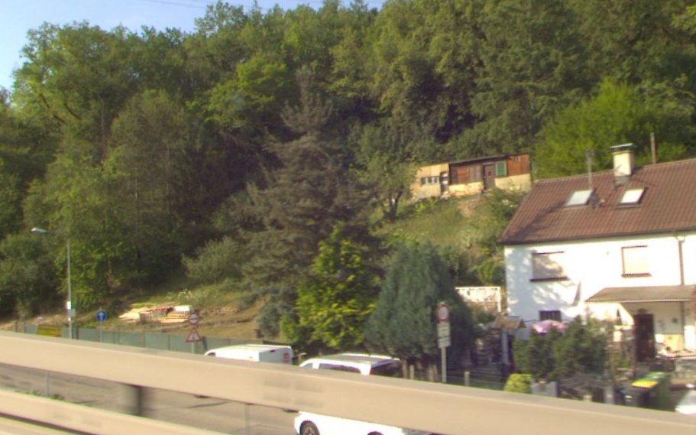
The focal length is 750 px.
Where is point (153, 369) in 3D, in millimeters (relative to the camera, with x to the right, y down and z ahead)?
(-9708, 7348, 38513)

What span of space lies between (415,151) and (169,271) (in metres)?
24.4

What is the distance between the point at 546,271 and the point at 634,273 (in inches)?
160

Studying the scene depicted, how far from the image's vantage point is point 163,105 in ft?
216

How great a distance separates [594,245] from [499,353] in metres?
6.28

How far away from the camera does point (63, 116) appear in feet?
258

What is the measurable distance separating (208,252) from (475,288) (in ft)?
79.4

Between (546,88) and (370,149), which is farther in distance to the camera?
(370,149)

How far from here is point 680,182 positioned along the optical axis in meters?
30.6

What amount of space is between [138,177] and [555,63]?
1302 inches

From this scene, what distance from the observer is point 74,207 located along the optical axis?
5731cm

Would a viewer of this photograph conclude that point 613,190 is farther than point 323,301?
Yes

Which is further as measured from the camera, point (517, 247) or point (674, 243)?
point (517, 247)

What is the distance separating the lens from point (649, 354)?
2940 centimetres

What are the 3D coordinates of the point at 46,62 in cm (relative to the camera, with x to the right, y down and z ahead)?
(-2850, -1419, 7365)

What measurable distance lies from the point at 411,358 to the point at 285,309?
5.66 metres

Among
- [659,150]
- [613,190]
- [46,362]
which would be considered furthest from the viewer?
[46,362]

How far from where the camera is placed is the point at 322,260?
2986 centimetres

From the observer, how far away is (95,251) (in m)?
57.4

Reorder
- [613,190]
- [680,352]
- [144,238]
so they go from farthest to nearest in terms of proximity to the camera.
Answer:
[144,238] > [613,190] > [680,352]

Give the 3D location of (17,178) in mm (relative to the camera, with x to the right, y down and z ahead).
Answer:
(-32210, -3689, 76214)

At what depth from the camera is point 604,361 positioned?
93.6ft

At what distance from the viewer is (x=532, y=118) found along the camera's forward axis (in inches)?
2019
